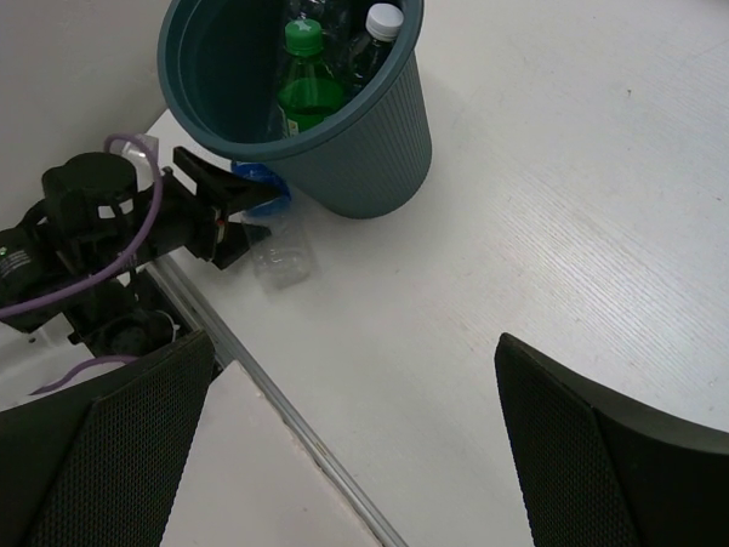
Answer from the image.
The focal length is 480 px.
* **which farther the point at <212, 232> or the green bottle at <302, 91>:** the point at <212, 232>
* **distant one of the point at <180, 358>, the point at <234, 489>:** the point at <234, 489>
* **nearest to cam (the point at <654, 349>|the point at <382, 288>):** the point at <654, 349>
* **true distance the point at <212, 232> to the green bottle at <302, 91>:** 18.7 cm
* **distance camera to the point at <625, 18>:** 54.4 cm
